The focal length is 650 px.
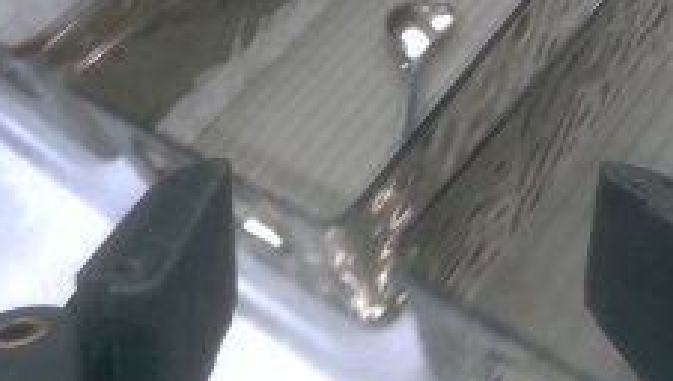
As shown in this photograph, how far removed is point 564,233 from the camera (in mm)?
259

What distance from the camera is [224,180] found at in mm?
92

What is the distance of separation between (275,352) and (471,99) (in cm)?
12.5

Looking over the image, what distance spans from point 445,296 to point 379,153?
140 millimetres

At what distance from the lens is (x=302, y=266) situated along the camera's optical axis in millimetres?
249

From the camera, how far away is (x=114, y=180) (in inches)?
13.43

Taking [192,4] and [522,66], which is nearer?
[522,66]

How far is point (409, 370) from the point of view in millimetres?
245

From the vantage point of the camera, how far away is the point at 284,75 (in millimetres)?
356

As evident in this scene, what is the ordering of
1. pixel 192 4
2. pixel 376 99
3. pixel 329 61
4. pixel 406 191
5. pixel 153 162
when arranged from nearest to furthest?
1. pixel 406 191
2. pixel 153 162
3. pixel 192 4
4. pixel 376 99
5. pixel 329 61

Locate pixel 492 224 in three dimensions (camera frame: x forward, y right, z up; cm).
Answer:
(23.6, 5.7, -1.2)

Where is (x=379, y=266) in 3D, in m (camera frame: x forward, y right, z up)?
(0.228, 0.015, -0.026)

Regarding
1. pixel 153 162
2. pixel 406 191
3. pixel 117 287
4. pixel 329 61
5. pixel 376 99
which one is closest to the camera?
pixel 117 287

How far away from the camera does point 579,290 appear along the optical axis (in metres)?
0.244

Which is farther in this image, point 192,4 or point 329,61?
point 329,61

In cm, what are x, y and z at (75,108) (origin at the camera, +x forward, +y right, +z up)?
(31.5, -12.6, 4.0)

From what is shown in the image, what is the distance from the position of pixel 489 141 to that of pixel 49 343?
0.163 meters

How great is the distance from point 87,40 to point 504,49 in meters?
0.191

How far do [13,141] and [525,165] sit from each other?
0.295 metres

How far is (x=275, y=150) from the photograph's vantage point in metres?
0.324

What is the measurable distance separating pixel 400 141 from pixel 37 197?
0.194 meters

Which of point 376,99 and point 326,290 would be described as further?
point 376,99

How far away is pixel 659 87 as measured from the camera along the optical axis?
11.61 inches
